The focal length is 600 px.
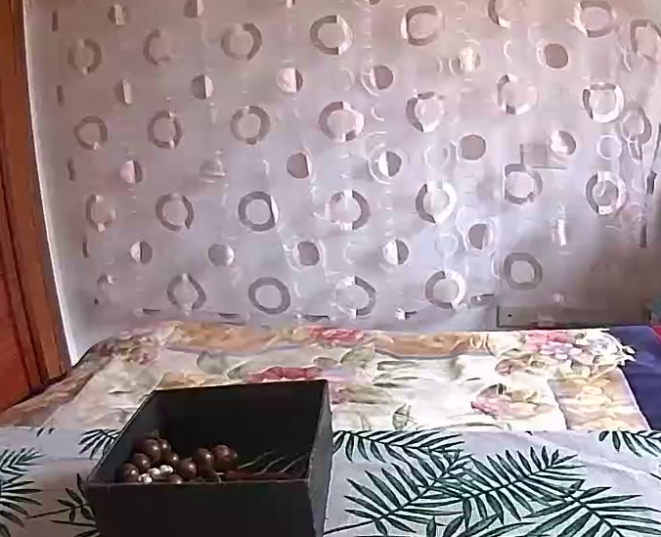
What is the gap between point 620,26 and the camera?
189.2 cm

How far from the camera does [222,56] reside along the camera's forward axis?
2117 millimetres

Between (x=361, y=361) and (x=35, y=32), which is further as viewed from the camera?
(x=35, y=32)

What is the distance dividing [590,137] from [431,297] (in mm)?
841

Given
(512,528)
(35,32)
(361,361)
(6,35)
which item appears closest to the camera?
(512,528)

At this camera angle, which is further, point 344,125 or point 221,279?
point 221,279

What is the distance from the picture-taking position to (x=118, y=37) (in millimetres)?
2143

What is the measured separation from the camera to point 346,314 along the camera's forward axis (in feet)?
7.40

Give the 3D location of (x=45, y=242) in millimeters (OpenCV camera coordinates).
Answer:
(-1172, -159, 2322)

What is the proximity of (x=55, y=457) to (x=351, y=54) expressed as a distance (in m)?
1.89

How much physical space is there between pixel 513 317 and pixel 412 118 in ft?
2.66

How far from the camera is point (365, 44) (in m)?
2.05

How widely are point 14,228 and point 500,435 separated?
1.32 metres

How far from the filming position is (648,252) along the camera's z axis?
2.03 metres

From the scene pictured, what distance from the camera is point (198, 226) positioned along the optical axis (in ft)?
7.41

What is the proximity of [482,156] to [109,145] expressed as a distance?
4.569 feet

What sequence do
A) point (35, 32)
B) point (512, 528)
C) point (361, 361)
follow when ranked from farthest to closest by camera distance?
point (35, 32) → point (361, 361) → point (512, 528)

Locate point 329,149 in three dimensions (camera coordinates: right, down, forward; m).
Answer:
(-0.004, -0.432, 2.142)

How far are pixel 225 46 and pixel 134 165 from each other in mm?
571

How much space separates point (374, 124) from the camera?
2106 millimetres

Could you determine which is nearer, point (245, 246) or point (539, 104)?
point (539, 104)

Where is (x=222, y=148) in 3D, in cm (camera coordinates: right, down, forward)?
(-39.1, -45.6, 218.9)

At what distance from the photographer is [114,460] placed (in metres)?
0.34
